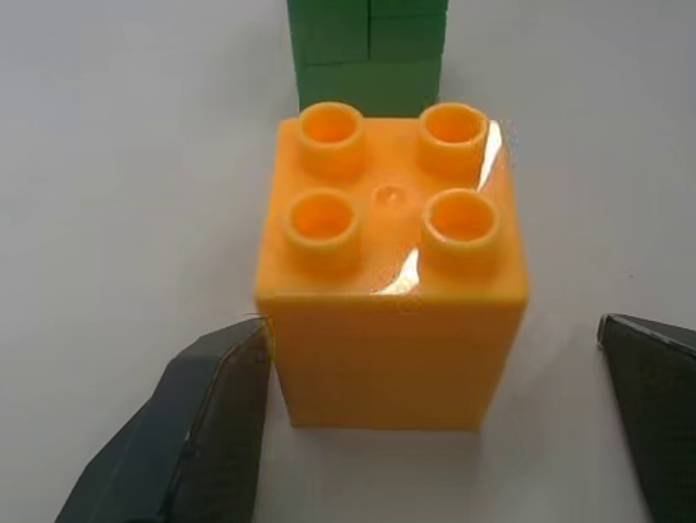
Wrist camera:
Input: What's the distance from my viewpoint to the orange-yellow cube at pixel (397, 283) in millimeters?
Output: 73
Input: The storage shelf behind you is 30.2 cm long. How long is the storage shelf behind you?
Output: The storage shelf behind me is 30.2 cm long.
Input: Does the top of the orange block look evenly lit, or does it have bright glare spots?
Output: It has bright glare spots
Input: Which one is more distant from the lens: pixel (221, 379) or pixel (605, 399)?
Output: pixel (605, 399)
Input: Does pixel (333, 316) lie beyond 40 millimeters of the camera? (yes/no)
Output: yes
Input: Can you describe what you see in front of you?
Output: An orange toy block sits on a pale grey surface, with part of a green object behind it. My two dark gripper fingers reach in from the lower left and lower right, on either side of the orange block.
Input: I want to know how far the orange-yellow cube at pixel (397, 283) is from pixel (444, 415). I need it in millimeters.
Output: 28
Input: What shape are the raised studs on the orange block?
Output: Round, hollow cylinders
